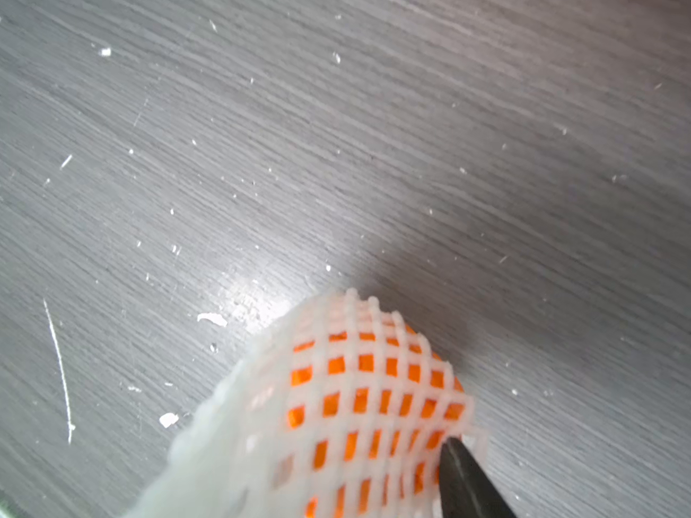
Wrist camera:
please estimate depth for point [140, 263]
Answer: About 0.187 m from the camera.
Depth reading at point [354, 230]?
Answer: Maybe 0.152 m.
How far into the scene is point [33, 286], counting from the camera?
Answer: That's 0.211 m.
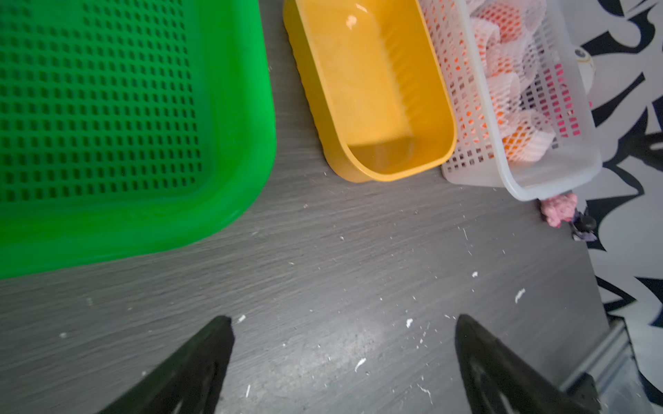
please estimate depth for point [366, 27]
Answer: About 0.318 m from the camera.
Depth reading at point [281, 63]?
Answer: Maybe 0.260 m.
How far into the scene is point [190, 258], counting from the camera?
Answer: That's 0.196 m.
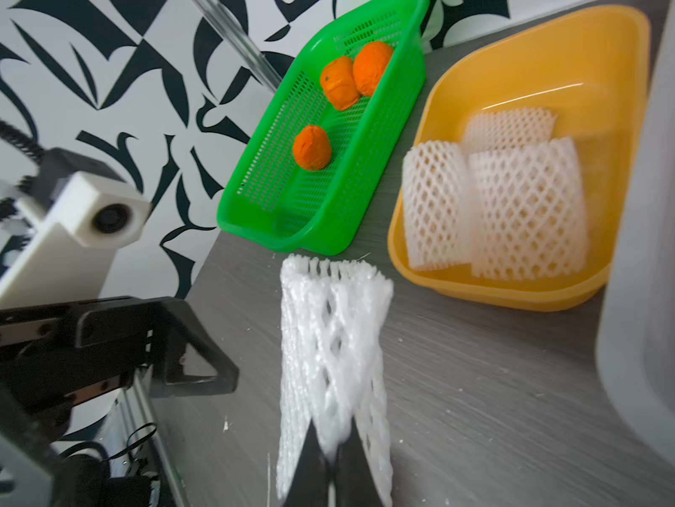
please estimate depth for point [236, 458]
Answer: About 0.363 m from the camera.
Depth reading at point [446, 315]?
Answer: Maybe 0.273 m.
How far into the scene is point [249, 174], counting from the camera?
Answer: That's 0.485 m.
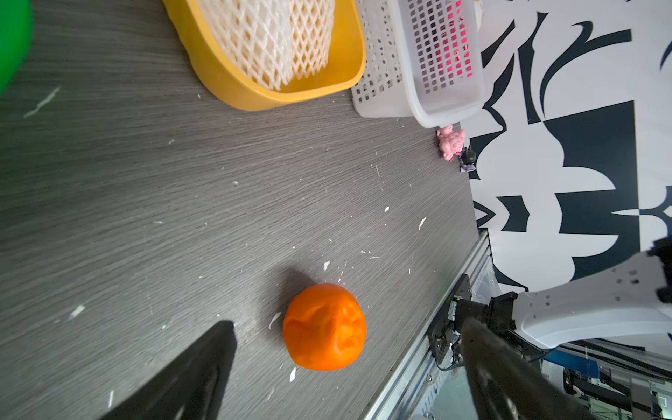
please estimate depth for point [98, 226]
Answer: About 0.148 m from the camera.
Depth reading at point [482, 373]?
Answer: Maybe 0.082 m.
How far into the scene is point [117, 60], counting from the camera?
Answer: That's 0.158 m.
